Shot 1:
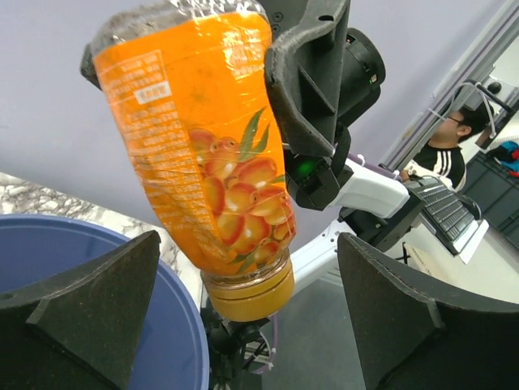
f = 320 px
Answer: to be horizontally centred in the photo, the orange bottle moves right.
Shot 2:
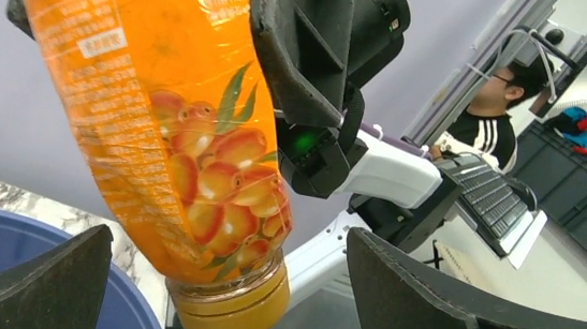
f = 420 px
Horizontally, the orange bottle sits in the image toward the left.
